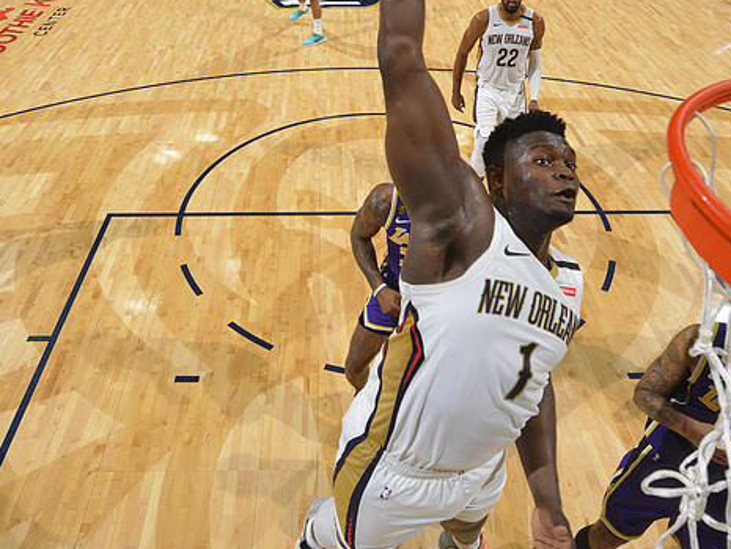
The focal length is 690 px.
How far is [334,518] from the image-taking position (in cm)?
268

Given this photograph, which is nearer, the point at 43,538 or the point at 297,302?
the point at 43,538

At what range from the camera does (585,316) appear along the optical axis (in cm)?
472

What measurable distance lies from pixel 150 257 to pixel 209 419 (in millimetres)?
1619

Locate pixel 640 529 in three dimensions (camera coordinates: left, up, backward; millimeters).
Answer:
(-1115, -1020, -2973)

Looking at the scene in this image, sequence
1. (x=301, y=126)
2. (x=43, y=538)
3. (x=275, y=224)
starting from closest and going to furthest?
1. (x=43, y=538)
2. (x=275, y=224)
3. (x=301, y=126)

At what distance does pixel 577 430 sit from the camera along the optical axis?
158 inches

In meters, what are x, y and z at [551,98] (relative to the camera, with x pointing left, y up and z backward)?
(-2.00, 1.91, -7.36)

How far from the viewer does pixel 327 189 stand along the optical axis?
5.88 metres

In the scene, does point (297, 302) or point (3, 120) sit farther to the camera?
point (3, 120)

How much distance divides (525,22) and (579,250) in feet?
5.71

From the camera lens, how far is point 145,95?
724 cm

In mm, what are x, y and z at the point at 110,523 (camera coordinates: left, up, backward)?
(1267, -1219, -3536)

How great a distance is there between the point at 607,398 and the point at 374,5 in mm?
7285

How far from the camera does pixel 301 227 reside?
17.9ft

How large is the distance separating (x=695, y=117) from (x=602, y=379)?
2.21 metres

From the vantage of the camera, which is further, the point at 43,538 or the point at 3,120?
the point at 3,120

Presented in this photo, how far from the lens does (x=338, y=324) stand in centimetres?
463

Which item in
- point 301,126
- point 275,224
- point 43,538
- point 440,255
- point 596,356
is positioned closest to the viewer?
point 440,255

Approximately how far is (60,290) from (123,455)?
1.58 m

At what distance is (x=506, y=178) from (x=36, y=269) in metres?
4.04

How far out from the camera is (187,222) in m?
5.47

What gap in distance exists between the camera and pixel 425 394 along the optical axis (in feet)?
6.53
